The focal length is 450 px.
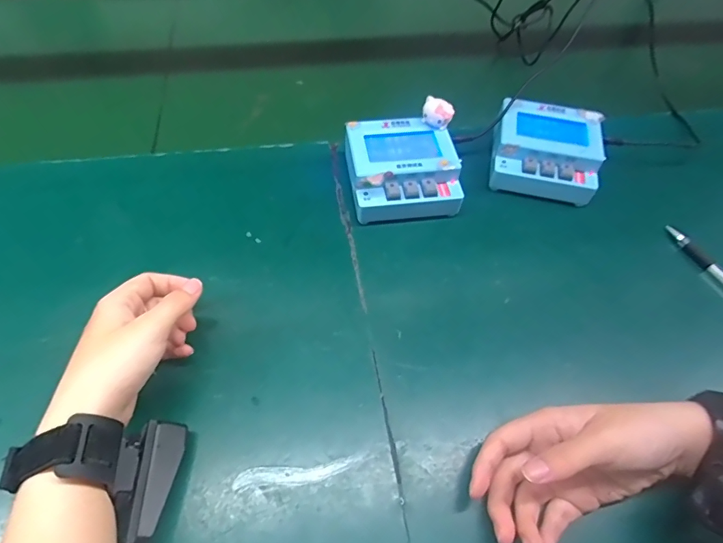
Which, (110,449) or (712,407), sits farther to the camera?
(712,407)

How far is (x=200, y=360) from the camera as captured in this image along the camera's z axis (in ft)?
1.160

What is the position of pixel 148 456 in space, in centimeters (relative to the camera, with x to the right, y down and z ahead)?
(-13.5, 11.7, 28.4)

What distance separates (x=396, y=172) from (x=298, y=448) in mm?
249

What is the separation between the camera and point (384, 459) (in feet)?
1.053

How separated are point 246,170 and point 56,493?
325 mm

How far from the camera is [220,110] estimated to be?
21.23 inches

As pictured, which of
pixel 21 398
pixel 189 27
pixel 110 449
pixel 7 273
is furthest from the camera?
pixel 189 27

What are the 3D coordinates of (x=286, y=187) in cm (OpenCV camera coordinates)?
(-7.6, -8.5, 45.9)

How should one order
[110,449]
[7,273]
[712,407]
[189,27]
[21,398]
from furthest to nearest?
1. [189,27]
2. [7,273]
3. [21,398]
4. [712,407]
5. [110,449]

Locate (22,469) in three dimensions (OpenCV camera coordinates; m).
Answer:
(-0.181, 0.105, 0.240)

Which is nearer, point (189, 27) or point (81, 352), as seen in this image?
point (81, 352)

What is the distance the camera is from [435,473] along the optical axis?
12.54 inches

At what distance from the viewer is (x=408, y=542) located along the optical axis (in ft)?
0.967

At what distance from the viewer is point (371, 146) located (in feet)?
1.420

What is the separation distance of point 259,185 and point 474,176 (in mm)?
224

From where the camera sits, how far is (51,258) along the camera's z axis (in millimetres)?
403

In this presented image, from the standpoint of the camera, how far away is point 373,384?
0.352m

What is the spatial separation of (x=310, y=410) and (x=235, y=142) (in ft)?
1.036

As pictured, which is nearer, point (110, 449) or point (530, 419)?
point (110, 449)

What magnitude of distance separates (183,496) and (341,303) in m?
0.181

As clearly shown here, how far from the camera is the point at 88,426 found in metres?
0.253

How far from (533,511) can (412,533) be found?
0.262 feet
